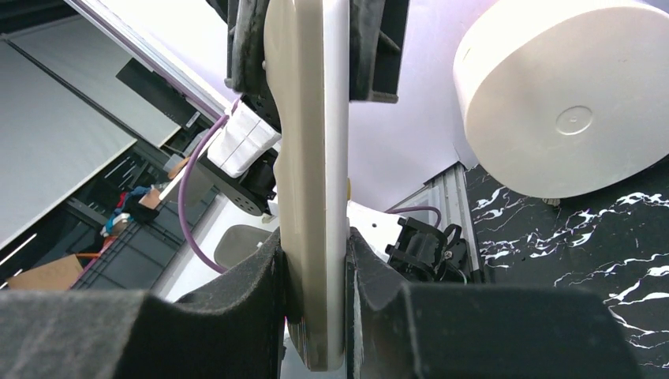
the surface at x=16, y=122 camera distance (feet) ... 8
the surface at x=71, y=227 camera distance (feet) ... 8
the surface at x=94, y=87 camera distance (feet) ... 10
